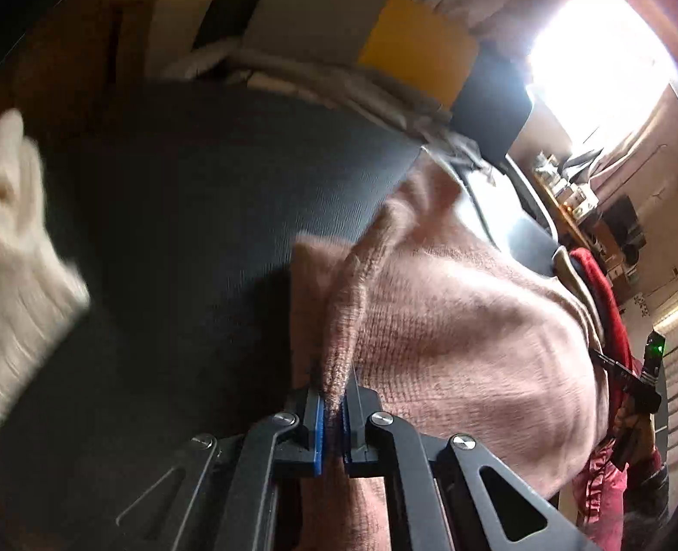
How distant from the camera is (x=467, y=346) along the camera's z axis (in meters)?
0.175

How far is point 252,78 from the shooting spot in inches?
19.20

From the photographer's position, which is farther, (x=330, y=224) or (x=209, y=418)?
(x=330, y=224)

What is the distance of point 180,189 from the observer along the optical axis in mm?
203

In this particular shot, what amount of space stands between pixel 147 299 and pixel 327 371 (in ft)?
0.441

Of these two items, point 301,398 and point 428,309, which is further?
point 428,309

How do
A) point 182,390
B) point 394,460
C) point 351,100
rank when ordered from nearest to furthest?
point 394,460 < point 182,390 < point 351,100

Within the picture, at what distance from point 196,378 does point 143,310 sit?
60 millimetres

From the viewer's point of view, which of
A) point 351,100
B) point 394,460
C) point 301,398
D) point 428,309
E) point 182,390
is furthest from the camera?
point 351,100

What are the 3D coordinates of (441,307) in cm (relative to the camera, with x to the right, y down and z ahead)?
(7.3, 2.2, 17.9)

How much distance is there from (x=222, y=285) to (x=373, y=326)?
0.349 ft

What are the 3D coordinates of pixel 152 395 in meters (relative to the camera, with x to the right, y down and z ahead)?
(-0.109, 0.068, 0.116)

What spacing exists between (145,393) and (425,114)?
0.921 metres

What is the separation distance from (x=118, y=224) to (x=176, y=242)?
0.062 meters

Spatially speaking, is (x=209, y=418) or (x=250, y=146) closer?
(x=209, y=418)

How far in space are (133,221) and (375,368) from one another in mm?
217

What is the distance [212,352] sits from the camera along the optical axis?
0.146 metres

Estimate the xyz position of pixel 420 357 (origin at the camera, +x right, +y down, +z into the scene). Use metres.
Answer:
(0.053, 0.052, 0.160)

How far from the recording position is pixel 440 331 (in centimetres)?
17.0

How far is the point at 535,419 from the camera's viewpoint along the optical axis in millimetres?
148

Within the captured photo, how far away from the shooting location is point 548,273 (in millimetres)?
424

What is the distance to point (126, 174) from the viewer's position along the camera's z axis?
18.8 cm

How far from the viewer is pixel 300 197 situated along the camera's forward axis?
24.9cm
